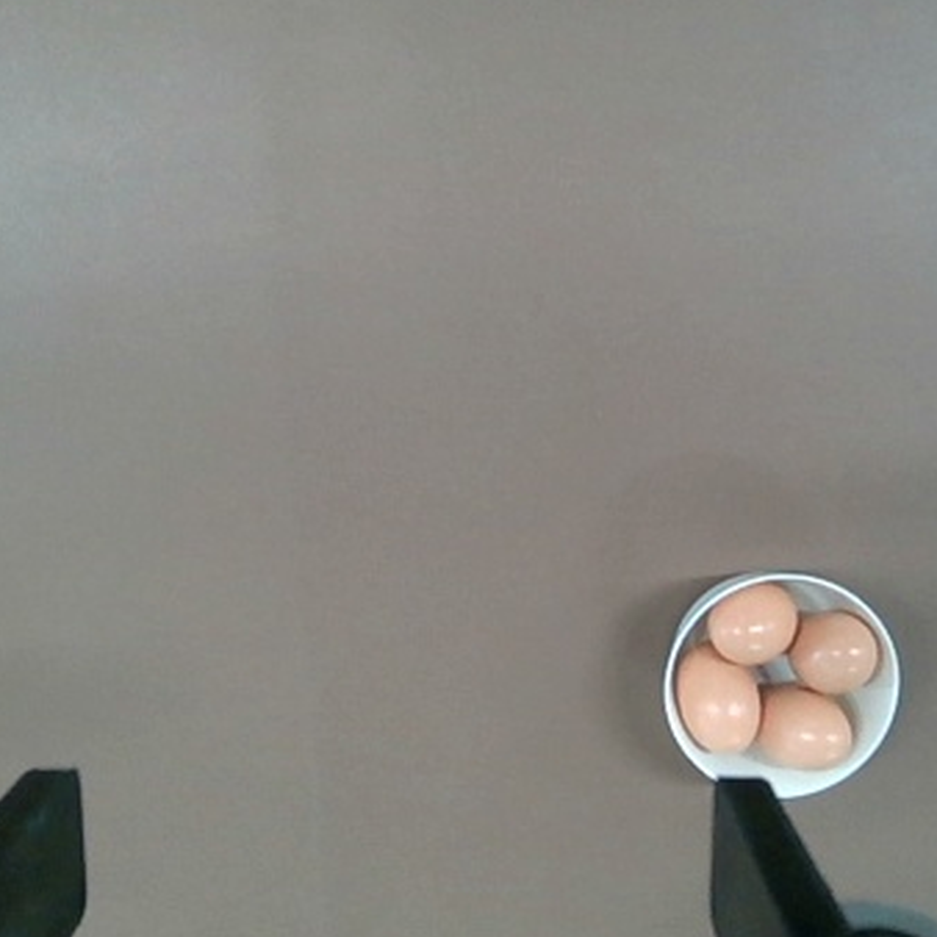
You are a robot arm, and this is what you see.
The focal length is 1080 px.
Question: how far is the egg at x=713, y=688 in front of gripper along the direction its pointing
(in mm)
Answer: around 364 mm

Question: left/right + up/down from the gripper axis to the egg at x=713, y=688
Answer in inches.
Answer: 5.2 in to the right, 4.9 in down

